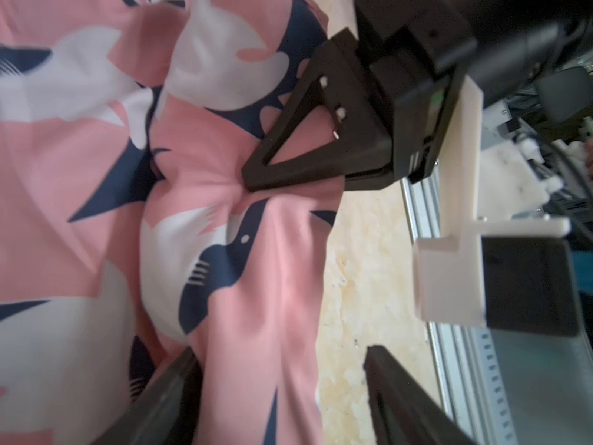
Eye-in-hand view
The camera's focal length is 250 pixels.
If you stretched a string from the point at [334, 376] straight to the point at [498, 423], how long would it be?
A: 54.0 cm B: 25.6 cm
B: 25.6 cm
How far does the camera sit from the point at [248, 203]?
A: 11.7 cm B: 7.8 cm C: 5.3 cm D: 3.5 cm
A: 11.7 cm
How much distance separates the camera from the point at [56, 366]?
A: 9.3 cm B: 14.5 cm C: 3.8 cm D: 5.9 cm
A: 9.3 cm
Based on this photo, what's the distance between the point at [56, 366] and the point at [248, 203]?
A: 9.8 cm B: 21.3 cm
A: 9.8 cm
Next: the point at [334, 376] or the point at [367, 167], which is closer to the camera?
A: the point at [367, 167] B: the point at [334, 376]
A: the point at [367, 167]
